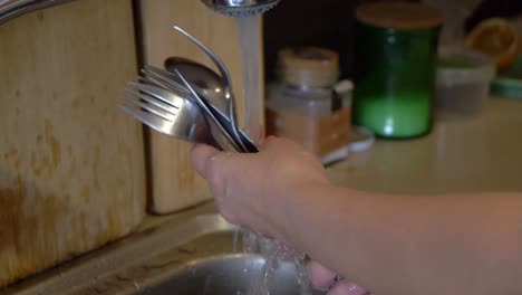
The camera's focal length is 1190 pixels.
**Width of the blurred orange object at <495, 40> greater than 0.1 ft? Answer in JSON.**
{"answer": true}

